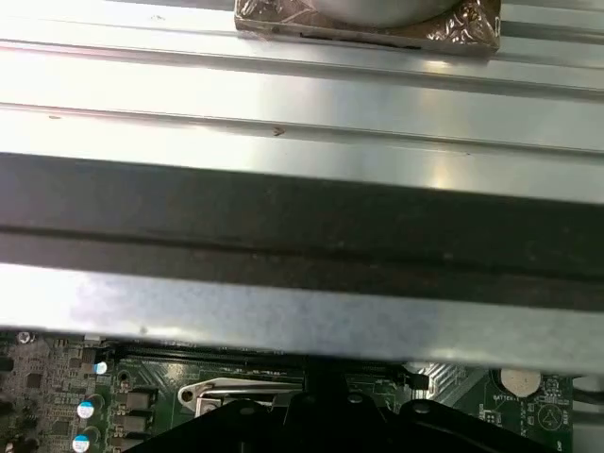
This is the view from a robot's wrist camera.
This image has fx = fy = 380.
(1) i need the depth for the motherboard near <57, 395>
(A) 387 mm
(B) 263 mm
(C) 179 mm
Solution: C
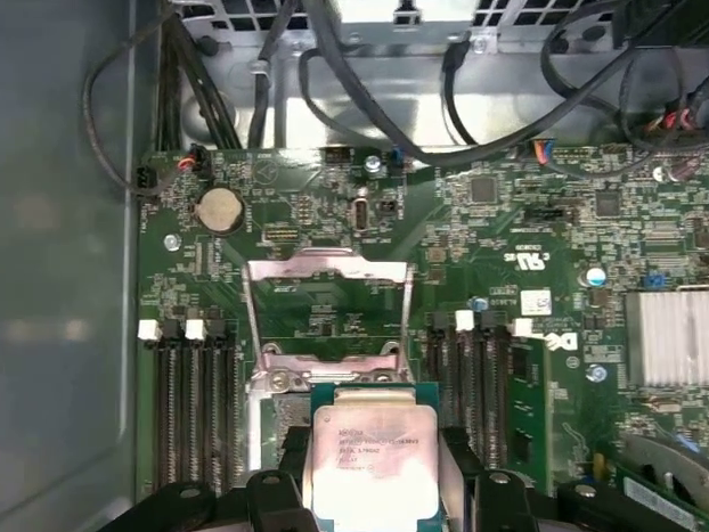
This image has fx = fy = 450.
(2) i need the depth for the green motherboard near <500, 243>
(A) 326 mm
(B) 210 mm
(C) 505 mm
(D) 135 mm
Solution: B
